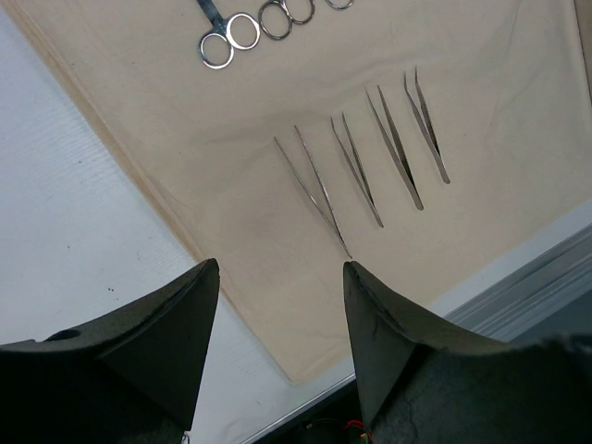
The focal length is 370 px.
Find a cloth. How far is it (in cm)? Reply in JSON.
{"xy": [190, 129], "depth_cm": 30.4}
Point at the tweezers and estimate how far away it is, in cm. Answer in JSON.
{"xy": [334, 226], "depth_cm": 35.7}
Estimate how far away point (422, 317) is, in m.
0.09
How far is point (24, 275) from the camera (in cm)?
31.1
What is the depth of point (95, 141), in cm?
29.3
